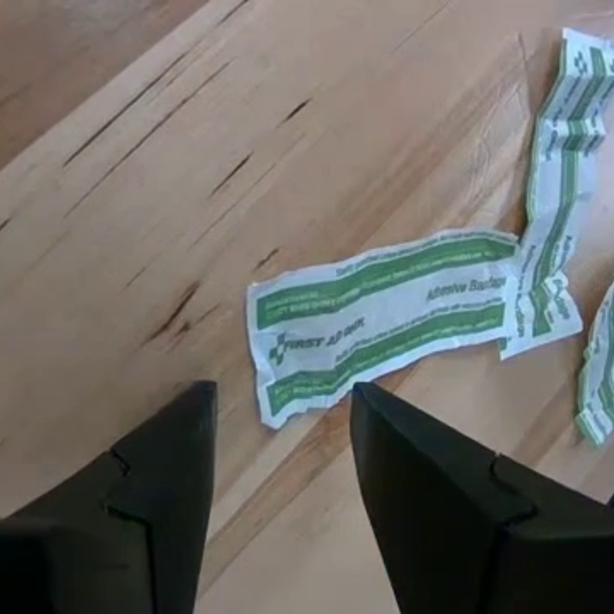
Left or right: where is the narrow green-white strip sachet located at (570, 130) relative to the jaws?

right

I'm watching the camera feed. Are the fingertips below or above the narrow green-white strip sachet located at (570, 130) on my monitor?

below

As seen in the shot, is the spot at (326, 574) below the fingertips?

yes

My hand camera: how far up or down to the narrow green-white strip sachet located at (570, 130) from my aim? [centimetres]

5.1 up

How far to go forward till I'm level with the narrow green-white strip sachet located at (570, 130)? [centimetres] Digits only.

4.4

